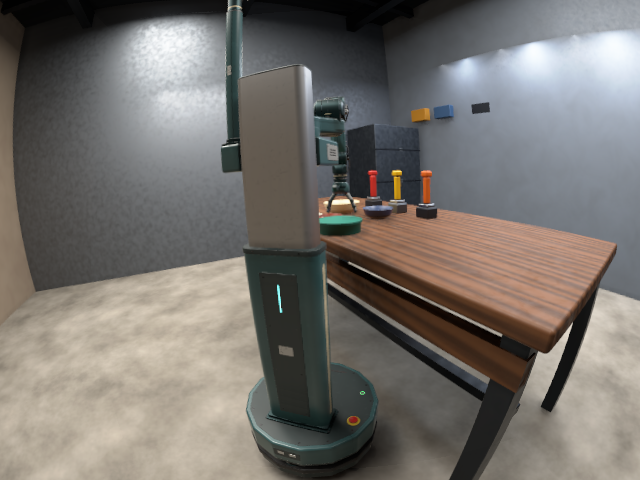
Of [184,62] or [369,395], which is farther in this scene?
[184,62]

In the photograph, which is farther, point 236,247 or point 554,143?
point 236,247

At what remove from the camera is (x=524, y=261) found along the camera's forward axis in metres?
0.672

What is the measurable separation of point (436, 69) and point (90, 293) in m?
5.392

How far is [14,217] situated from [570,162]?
6468 mm

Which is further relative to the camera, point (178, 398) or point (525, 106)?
point (525, 106)

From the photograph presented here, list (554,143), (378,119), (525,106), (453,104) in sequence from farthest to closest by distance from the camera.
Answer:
(378,119)
(453,104)
(525,106)
(554,143)

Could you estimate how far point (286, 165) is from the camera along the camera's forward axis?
69.7 centimetres

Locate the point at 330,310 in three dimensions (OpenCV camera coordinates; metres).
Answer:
(0.084, 0.565, 2.293)

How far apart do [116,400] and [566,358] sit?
7.497 feet

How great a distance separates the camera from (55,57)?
2132 mm

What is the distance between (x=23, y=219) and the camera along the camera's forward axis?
2386 millimetres

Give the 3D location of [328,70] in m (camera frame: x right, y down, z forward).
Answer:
(0.129, -2.569, 3.913)

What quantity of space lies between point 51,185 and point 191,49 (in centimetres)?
253.2

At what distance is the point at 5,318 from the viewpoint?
177.2 cm

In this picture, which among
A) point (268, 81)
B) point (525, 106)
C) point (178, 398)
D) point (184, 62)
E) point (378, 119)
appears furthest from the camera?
point (378, 119)

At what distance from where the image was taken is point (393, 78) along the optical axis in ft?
14.023

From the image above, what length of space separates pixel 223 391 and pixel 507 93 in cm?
390.6

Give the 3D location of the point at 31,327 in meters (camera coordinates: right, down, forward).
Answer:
(-2.816, 0.854, 1.755)

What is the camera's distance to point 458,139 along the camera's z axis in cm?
344.7

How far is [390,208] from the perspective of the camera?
1416 millimetres

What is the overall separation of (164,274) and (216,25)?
3407 millimetres

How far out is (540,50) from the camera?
80.45 inches
